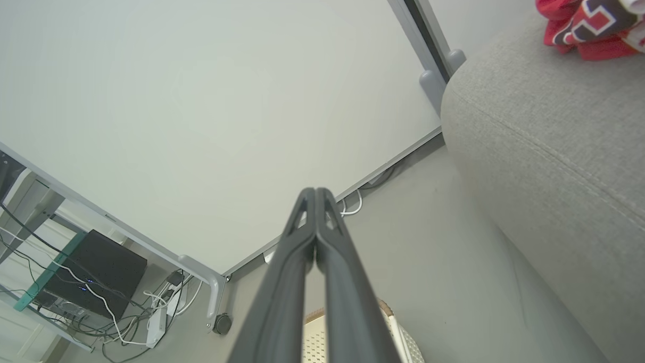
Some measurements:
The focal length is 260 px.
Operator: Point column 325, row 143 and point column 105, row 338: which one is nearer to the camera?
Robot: From the camera's viewpoint, the closer of point column 325, row 143 and point column 105, row 338 is point column 325, row 143.
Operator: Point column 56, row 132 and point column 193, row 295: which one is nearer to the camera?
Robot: From the camera's viewpoint, the closer of point column 56, row 132 and point column 193, row 295 is point column 56, row 132.
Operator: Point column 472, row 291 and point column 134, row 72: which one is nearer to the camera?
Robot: From the camera's viewpoint, the closer of point column 472, row 291 and point column 134, row 72 is point column 472, row 291.
